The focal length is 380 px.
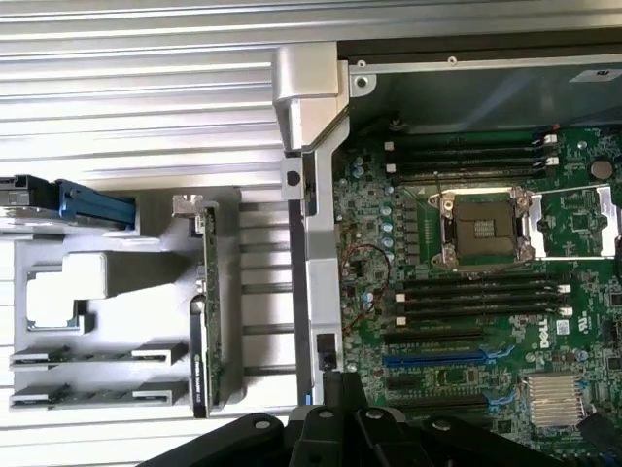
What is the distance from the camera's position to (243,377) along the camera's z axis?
0.370 metres

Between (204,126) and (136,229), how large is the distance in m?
0.124

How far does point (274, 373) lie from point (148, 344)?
12.3cm

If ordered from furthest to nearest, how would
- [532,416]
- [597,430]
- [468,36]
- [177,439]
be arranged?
[177,439] → [532,416] → [597,430] → [468,36]

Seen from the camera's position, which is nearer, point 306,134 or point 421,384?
point 306,134

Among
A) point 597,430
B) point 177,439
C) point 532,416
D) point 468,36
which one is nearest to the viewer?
point 468,36

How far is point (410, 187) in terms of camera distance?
1.177ft

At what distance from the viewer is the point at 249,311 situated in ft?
1.228

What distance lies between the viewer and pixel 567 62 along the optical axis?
21.0 cm

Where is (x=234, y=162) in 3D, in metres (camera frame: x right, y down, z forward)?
(-0.075, -0.075, 0.380)

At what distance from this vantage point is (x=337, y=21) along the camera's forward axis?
382mm

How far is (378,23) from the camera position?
38.1 cm

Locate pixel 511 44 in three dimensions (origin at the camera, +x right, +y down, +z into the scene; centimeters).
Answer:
(11.1, -10.6, 20.7)

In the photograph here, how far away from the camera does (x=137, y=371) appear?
362mm

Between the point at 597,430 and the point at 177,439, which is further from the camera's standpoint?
the point at 177,439

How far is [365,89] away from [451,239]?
0.194 m

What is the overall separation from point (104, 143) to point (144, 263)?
164mm

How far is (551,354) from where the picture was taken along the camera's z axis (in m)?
0.352

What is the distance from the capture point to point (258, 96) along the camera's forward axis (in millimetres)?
383

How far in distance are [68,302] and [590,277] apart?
0.488 metres

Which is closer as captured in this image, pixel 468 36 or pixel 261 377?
pixel 468 36

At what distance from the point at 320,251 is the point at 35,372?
332 millimetres

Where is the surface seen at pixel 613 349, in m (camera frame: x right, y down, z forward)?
(0.283, 0.104, 0.352)
